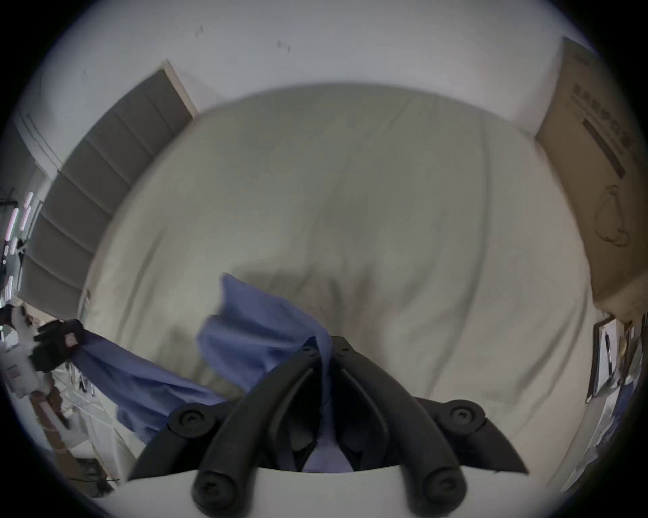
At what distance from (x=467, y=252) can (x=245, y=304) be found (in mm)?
251

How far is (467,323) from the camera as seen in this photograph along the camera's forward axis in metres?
0.15

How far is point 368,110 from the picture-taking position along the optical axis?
1.080 feet

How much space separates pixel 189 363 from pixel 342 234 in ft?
0.84

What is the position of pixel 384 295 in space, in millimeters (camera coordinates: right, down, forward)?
(61, 36, 183)

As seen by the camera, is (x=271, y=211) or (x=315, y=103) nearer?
(x=271, y=211)

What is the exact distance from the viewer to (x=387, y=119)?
304 mm

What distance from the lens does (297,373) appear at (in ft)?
0.24

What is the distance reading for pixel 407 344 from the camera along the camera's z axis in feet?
0.53

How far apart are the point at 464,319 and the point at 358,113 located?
1.351ft

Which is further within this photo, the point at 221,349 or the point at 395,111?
the point at 395,111

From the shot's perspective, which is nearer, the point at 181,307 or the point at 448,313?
the point at 448,313

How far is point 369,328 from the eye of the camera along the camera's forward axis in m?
0.17

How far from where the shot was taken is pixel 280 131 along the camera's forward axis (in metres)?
0.34

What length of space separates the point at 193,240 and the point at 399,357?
12.60 inches

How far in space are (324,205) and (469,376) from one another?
260 mm

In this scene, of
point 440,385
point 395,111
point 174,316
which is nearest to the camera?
point 440,385

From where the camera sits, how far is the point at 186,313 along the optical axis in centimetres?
21.3

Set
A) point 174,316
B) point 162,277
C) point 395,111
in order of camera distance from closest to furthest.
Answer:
point 174,316
point 162,277
point 395,111

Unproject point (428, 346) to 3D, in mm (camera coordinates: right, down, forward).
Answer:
(102, 84, 156)

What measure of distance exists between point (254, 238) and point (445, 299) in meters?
0.23

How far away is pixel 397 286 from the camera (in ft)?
0.60

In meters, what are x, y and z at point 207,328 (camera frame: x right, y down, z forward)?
(-0.127, 0.076, 0.177)
